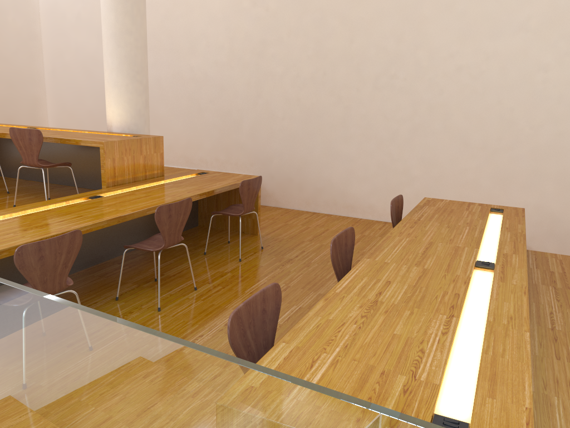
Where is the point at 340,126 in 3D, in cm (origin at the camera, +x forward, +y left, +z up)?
(577, -65, 102)

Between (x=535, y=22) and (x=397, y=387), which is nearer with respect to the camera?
(x=397, y=387)

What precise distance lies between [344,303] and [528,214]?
392cm

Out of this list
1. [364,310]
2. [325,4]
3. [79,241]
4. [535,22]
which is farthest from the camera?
[325,4]

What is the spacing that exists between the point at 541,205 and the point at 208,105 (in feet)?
13.5

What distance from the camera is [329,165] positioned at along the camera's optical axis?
592 cm

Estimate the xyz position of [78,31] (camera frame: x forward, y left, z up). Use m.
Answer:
(7.14, 2.99, 2.64)

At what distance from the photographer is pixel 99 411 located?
148 centimetres

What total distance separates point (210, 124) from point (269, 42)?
132cm

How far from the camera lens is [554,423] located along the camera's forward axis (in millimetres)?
1751

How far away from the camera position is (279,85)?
5.99 m

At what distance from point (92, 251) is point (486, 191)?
3.93 m

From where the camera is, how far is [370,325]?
1762mm

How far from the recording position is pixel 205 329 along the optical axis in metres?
2.99

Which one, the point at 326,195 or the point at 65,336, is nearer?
the point at 65,336

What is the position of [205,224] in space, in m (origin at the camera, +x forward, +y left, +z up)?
(5.28, 0.85, -0.12)

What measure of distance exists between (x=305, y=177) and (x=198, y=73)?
6.51 ft

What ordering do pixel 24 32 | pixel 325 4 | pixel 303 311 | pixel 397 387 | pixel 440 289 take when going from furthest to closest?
pixel 24 32
pixel 325 4
pixel 303 311
pixel 440 289
pixel 397 387

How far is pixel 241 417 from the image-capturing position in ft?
3.93

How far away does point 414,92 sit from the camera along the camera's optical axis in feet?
17.5

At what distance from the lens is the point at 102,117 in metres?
7.27

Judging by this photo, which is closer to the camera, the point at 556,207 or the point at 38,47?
the point at 556,207

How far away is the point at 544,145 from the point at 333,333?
4.18 m
